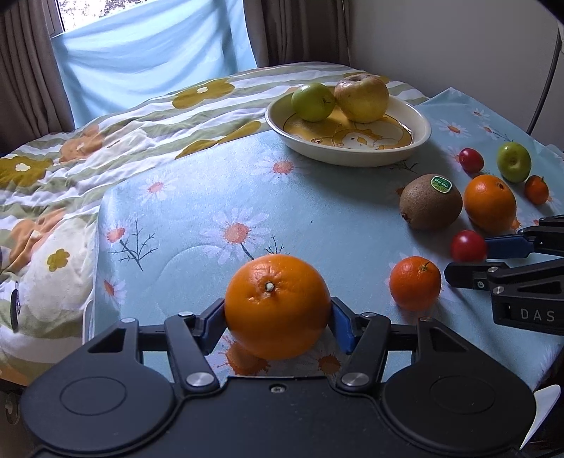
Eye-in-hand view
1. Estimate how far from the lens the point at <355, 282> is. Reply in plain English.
About 18.2 cm from the camera.
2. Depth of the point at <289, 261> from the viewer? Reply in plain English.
Roughly 13.8 cm.
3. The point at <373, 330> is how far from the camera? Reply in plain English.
Close to 9.0 cm.
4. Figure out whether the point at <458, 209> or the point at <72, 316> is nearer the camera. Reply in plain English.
The nearer one is the point at <458, 209>.
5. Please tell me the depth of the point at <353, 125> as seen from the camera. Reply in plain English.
Close to 30.8 cm.
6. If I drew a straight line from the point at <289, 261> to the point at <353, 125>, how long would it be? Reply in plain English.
It comes to 25.4 cm.
